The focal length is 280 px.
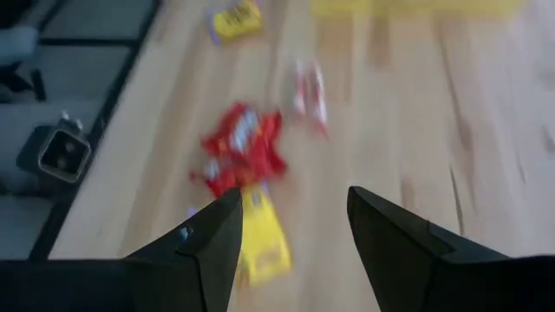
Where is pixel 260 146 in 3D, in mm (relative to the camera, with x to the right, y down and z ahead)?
(-14, -7, 268)

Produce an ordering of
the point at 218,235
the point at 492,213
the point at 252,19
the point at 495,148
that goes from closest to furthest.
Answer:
the point at 218,235 → the point at 492,213 → the point at 495,148 → the point at 252,19

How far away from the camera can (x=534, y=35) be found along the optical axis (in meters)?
0.305

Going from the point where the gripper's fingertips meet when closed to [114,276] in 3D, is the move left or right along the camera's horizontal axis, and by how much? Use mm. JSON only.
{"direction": "left", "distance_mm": 31}

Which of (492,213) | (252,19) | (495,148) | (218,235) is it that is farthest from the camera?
(252,19)

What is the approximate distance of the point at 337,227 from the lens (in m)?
0.241

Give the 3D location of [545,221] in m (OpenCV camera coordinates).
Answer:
(0.214, 0.053, 0.221)

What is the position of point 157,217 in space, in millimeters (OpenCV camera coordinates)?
(-112, 59, 266)

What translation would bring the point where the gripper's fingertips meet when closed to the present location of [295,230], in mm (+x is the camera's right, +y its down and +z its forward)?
(6, 47, 135)

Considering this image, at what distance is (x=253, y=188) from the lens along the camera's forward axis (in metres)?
0.255

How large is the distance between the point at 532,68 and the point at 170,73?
399mm

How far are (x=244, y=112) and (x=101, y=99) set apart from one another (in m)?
0.192

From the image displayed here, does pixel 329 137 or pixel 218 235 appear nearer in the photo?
pixel 218 235

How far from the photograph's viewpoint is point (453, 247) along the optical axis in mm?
64

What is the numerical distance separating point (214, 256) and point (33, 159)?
0.268 meters

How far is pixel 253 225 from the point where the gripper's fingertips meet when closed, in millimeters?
136

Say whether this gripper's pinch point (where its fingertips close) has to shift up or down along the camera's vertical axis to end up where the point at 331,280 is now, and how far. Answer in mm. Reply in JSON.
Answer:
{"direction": "down", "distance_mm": 81}

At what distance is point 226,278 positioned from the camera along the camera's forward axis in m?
0.081

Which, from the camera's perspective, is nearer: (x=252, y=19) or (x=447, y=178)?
(x=447, y=178)

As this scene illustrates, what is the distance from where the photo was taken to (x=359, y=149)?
0.270 metres

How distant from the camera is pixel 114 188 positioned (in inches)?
11.25

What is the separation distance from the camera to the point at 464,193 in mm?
239

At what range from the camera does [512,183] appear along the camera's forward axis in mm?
238

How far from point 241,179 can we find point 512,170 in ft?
0.775

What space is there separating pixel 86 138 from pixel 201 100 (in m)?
0.136

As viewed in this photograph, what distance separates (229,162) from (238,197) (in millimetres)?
169

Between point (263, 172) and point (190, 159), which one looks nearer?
point (263, 172)
